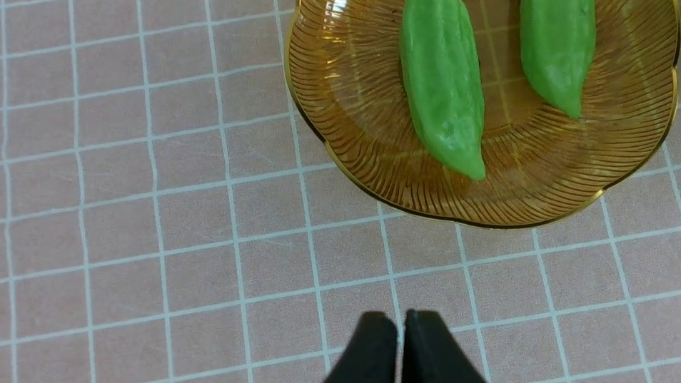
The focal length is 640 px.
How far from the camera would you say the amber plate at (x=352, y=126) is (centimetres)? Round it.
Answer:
43 centimetres
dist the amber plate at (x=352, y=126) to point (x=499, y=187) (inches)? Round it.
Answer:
4 inches
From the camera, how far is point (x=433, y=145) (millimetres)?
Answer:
388 millimetres
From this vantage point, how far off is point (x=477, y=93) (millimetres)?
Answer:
387 millimetres
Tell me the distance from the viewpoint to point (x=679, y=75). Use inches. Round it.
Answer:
17 inches
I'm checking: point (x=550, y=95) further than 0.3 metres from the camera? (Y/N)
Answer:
Y
